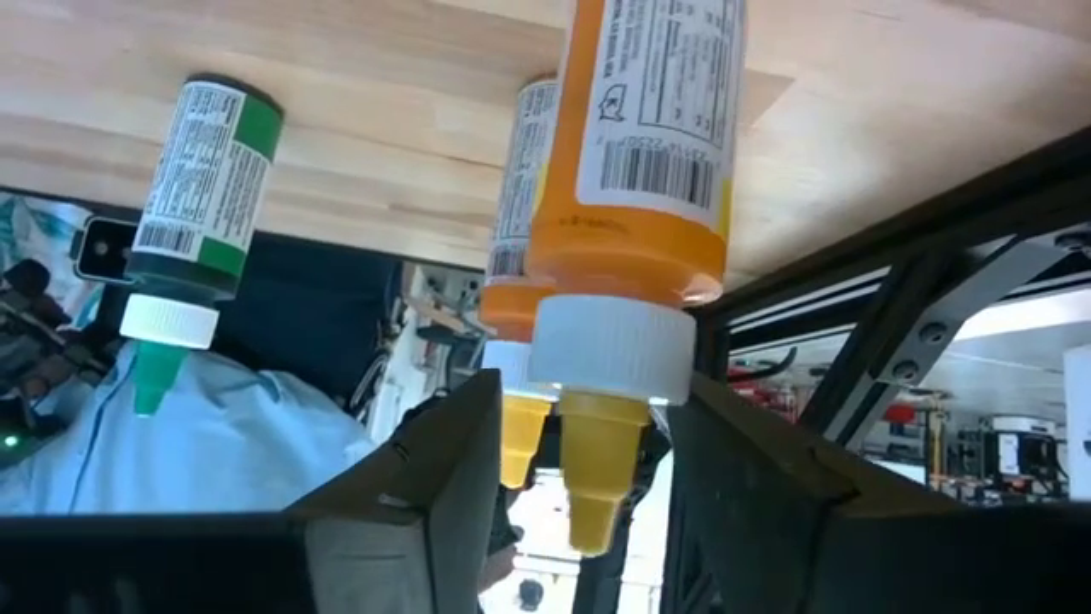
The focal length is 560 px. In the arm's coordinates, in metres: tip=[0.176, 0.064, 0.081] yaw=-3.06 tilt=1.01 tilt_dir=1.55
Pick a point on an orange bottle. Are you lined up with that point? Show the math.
Orange bottle: pixel (634, 188)
Going straight down, the gripper lands: above the image
Error right in the image ≈ -0.001 m
Error up in the image ≈ 0.027 m (measured parallel to the ground, though from here the point appears below the landing spot)
Image right, in the arm's axes = (cos(yaw), sin(yaw)) = (cos(-3.06), sin(-3.06)) = (-0.997, -0.082)
Image up, in the arm's axes = (-sin(yaw), cos(yaw)) = (0.082, -0.997)
Move = error right * image right + error up * image up = -0.001 * (-0.997, -0.082) + 0.027 * (0.082, -0.997) = (0.003, -0.027) m
New position = tip + move = (0.176, 0.064) + (0.003, -0.027) = (0.179, 0.037) m
Distance to move = sqrt(0.003^2 + (-0.027)^2) = 0.027 m
Lined up (within 0.02 m)? 0.027 >= 0.02, so no
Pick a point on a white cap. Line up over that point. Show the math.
White cap: pixel (609, 348)
Going straight down, the gripper lands: above the image
Error right in the image ≈ -0.001 m
Error up in the image ≈ 0.024 m (measured parallel to the ground, though from here the point appears below the landing spot)
Image right, in the arm's axes = (cos(yaw), sin(yaw)) = (cos(-3.06), sin(-3.06)) = (-0.997, -0.082)
Image up, in the arm's axes = (-sin(yaw), cos(yaw)) = (0.082, -0.997)
Move = error right * image right + error up * image up = -0.001 * (-0.997, -0.082) + 0.024 * (0.082, -0.997) = (0.003, -0.024) m
New position = tip + move = (0.176, 0.064) + (0.003, -0.024) = (0.179, 0.040) m
Distance to move = sqrt(0.003^2 + (-0.024)^2) = 0.024 m
Lined up already (within 0.02 m)? 0.024 >= 0.02, so no
